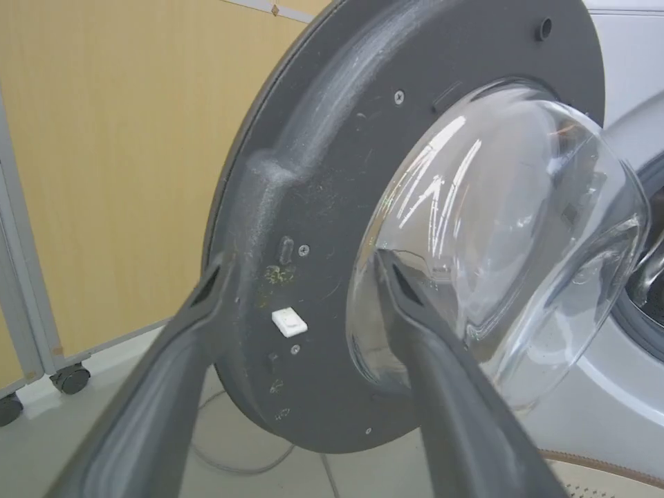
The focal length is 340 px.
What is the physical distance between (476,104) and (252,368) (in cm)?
22.0

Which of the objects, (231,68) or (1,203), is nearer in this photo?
(1,203)

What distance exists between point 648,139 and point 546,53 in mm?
278

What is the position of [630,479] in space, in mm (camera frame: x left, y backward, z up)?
(-438, -494, -339)

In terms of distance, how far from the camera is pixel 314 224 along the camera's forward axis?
0.621 ft

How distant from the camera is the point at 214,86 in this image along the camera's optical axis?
666mm

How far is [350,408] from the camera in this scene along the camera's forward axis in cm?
25.9

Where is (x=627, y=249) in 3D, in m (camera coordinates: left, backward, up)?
(-0.247, -0.287, 0.000)

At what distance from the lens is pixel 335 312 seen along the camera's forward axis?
221mm

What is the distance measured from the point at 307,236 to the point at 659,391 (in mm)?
600

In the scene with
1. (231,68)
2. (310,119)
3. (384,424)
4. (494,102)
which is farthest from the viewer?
(231,68)

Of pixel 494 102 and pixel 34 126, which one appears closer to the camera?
pixel 494 102

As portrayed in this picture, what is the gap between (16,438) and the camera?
588 mm

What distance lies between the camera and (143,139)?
0.594m

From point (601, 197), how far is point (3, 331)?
818 millimetres

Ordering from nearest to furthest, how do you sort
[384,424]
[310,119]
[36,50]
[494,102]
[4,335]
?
1. [310,119]
2. [494,102]
3. [384,424]
4. [36,50]
5. [4,335]

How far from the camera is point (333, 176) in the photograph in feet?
0.617

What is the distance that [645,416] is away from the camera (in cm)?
48.7

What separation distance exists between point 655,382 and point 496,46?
543 millimetres

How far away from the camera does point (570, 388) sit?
1.771 ft

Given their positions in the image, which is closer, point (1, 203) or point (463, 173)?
point (463, 173)

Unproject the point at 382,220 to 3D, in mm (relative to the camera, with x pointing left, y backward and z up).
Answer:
(-31, -215, 18)

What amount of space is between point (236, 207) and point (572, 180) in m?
0.235
